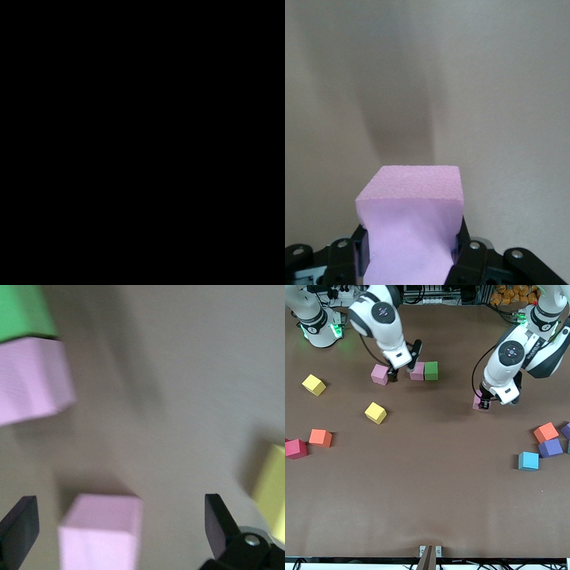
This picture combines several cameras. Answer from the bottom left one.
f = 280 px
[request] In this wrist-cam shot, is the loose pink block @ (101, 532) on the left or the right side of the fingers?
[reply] left
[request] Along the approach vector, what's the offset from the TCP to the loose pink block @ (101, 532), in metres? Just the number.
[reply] 0.066
